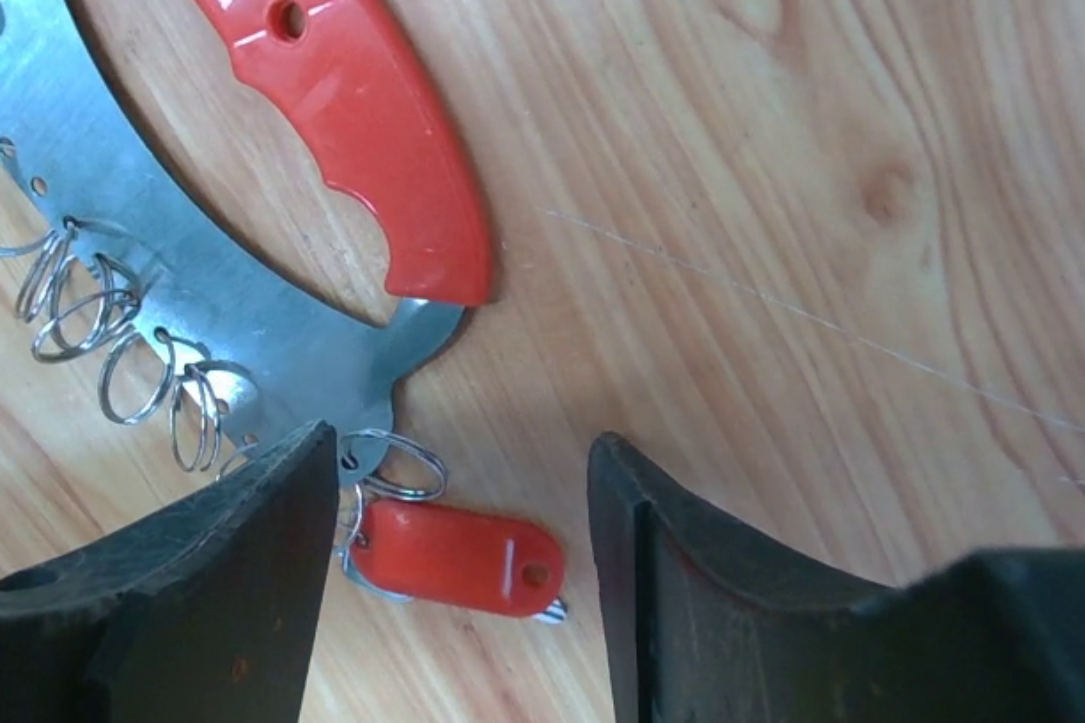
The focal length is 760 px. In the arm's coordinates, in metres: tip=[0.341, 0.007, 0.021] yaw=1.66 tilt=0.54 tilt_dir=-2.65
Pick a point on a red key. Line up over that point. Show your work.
Red key: pixel (454, 559)
Where the gripper would land: (472, 423)
Error right in the picture ≈ -0.004 m
Error up in the picture ≈ -0.033 m
Picture right, in the arm's axes = (cos(yaw), sin(yaw)) = (cos(1.66), sin(1.66)) = (-0.089, 0.996)
Picture up, in the arm's axes = (-sin(yaw), cos(yaw)) = (-0.996, -0.089)
Move = error right × picture right + error up × picture up = -0.004 × (-0.089, 0.996) + (-0.033) × (-0.996, -0.089) = (0.033, -0.001) m
Target = tip + move = (0.341, 0.007) + (0.033, -0.001) = (0.374, 0.006) m
Length of the move = √(0.033² + (-0.001)²) = 0.033 m
Lined up to begin with (within 0.02 m)? 0.033 ≥ 0.02, so no
